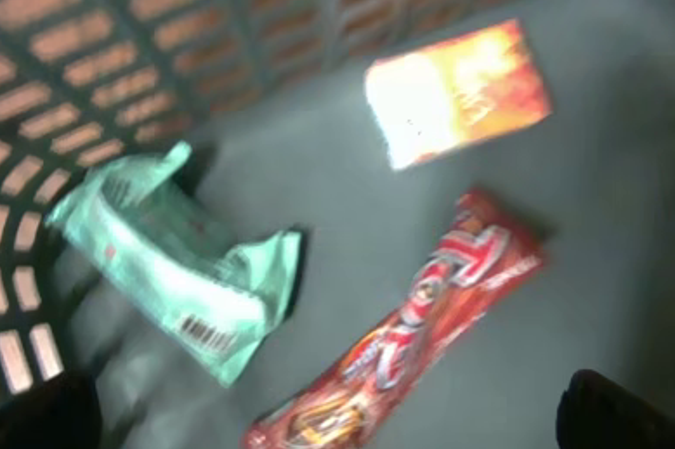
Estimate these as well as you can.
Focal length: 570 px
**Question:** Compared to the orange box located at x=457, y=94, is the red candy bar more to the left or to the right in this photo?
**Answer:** left

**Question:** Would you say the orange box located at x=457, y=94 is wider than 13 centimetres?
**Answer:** no

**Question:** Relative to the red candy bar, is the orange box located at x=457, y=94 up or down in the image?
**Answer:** up

